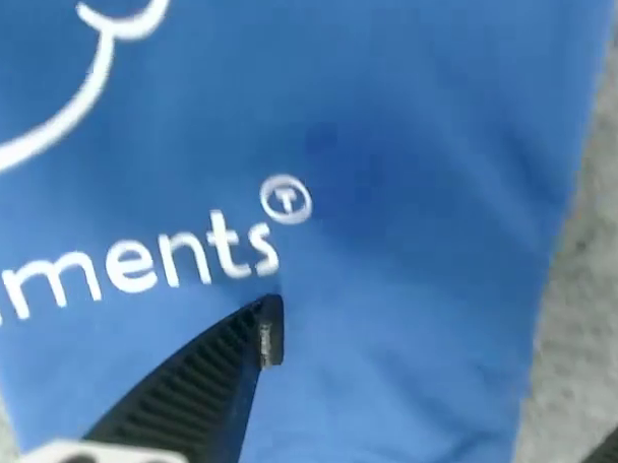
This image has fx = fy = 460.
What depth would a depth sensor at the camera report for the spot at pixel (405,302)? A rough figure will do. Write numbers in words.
Thirteen centimetres
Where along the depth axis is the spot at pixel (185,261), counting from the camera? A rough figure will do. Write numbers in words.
Twelve centimetres
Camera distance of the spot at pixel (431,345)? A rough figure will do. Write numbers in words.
Fourteen centimetres
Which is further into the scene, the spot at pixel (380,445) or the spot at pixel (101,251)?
The spot at pixel (380,445)
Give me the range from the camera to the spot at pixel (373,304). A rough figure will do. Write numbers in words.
Thirteen centimetres
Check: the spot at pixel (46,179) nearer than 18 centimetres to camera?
Yes
